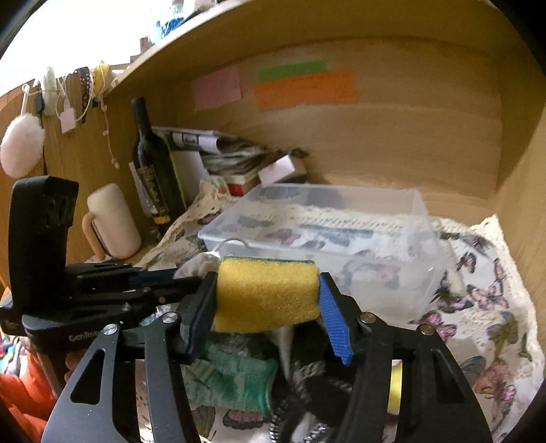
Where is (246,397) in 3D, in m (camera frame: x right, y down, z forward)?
(-0.014, 0.115, 0.107)

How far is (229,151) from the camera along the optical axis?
382mm

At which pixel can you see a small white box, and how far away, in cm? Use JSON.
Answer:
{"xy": [276, 170], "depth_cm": 37.8}

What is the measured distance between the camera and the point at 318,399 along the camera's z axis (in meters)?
0.092

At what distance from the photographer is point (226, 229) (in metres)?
0.278

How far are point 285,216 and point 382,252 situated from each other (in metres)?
0.179

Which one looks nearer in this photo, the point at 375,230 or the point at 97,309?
the point at 97,309

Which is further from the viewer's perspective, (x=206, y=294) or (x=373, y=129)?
(x=373, y=129)

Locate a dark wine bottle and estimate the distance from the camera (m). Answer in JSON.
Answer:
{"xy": [154, 170], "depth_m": 0.319}

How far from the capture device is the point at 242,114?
0.420m

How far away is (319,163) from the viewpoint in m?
0.406

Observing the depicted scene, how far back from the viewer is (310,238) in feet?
1.053

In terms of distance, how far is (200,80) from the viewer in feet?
1.338

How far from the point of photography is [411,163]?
31.5cm

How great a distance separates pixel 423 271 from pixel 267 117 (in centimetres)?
39.8

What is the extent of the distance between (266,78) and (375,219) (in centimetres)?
34.3

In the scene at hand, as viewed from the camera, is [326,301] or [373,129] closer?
[326,301]

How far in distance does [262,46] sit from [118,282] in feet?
1.372

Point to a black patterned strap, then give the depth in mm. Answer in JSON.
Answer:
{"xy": [321, 385], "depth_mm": 100}

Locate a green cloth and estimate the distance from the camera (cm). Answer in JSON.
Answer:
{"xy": [235, 378], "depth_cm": 11.6}

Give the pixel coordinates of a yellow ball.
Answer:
(396, 385)

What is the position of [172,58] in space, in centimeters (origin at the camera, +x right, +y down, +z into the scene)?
(-15.7, -27.6, 23.7)

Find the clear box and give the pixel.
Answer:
[341, 235]
